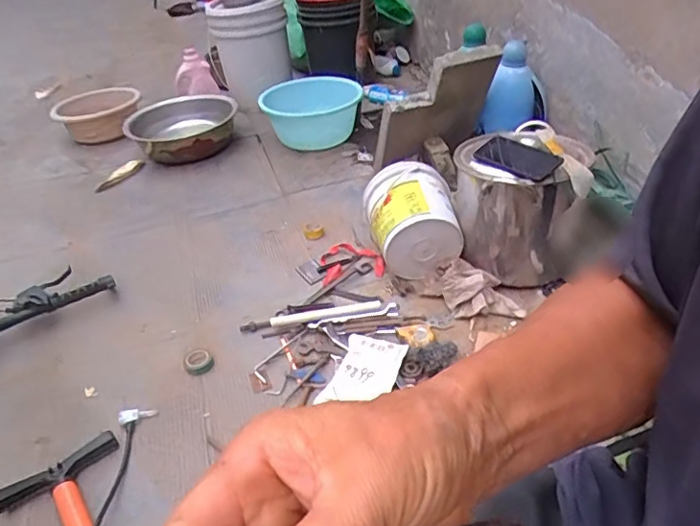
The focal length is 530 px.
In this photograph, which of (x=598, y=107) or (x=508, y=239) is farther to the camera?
(x=598, y=107)

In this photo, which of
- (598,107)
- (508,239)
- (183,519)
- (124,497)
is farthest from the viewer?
(598,107)

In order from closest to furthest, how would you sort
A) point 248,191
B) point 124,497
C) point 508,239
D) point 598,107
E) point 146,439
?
point 124,497, point 146,439, point 508,239, point 598,107, point 248,191

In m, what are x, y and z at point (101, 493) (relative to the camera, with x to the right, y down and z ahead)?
(-0.400, 0.370, 0.855)

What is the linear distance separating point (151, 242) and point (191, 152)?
42.8 cm

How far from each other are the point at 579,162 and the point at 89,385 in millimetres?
1020

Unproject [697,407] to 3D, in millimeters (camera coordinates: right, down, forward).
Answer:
(160, 67, 246)

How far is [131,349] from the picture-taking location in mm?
1117

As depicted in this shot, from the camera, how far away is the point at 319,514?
0.15m

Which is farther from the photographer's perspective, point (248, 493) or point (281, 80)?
point (281, 80)

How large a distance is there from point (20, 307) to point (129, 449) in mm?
449

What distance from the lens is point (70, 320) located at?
1147mm

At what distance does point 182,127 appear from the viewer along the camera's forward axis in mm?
1852

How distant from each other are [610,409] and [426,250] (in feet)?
2.86

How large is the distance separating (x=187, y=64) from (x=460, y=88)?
37.78 inches

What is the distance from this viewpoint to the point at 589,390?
275 millimetres

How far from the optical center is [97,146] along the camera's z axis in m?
1.86

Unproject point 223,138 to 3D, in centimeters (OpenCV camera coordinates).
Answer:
(-42.0, -41.4, 177.5)

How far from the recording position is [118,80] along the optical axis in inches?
89.76

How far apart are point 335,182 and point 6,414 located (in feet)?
3.30

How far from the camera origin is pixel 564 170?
0.97 metres

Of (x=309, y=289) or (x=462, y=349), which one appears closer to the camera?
(x=462, y=349)

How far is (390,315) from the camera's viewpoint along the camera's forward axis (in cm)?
109.9
